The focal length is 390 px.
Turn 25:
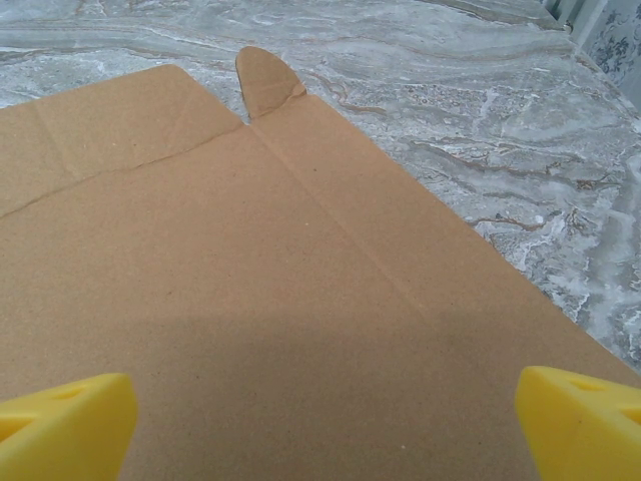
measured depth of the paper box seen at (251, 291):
17 cm
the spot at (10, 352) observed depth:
15 cm
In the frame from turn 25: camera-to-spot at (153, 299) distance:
16 cm
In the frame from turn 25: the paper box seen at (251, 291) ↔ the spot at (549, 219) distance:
15 cm
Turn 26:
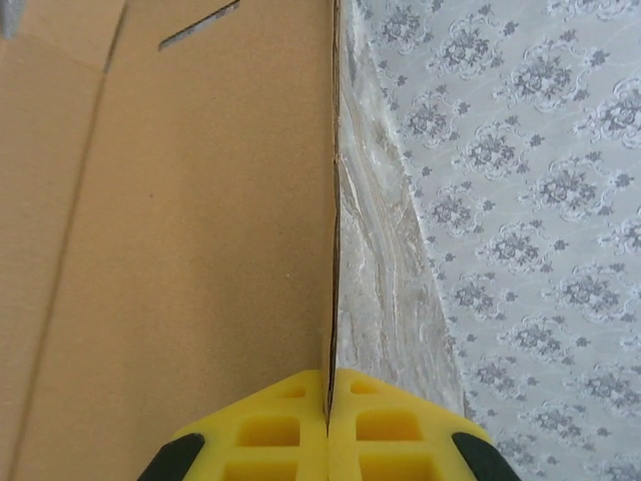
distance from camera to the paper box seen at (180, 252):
17 cm
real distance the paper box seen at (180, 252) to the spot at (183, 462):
13 cm
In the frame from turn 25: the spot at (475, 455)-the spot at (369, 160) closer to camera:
the spot at (475, 455)
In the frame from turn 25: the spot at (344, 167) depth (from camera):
22 cm
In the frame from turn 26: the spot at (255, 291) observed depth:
14 cm
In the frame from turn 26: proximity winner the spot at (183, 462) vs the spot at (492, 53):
the spot at (183, 462)
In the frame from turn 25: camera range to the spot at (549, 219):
20 cm
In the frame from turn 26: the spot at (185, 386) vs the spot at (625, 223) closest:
the spot at (185, 386)
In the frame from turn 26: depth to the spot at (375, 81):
47 cm
